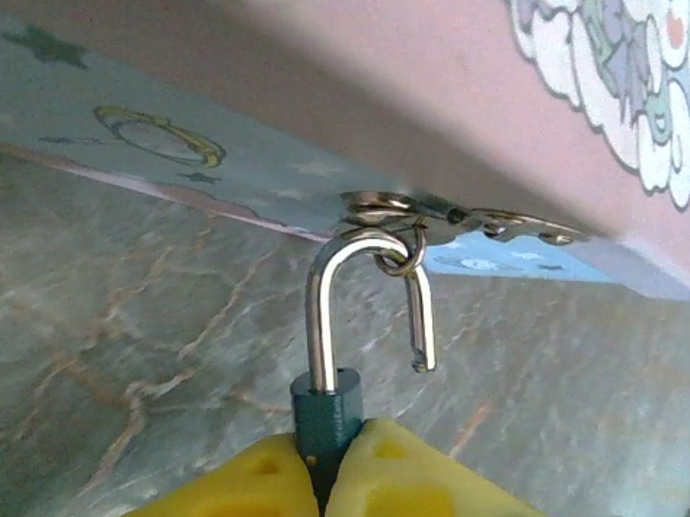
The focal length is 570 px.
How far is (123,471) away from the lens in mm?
104

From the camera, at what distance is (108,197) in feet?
0.326

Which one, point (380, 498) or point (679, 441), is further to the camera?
point (679, 441)

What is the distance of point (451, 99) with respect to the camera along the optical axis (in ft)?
0.164

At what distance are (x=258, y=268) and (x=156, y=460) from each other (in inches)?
1.73

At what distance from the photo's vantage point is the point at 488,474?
8.18 inches

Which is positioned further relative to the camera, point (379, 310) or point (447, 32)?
point (379, 310)

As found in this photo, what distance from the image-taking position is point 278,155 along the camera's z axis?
0.066 metres

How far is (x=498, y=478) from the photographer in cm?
21.4

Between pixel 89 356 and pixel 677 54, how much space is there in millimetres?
112

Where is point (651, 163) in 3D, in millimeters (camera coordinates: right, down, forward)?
(46, -14, 87)

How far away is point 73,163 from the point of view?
8.7 cm

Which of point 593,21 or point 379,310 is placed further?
point 379,310

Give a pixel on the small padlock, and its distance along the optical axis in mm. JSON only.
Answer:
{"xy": [328, 424], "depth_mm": 83}

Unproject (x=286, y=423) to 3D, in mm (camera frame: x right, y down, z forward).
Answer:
(-14, 38, 134)

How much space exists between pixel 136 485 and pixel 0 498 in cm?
2.4

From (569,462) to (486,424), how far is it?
0.086 m

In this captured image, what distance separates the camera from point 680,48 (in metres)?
0.098
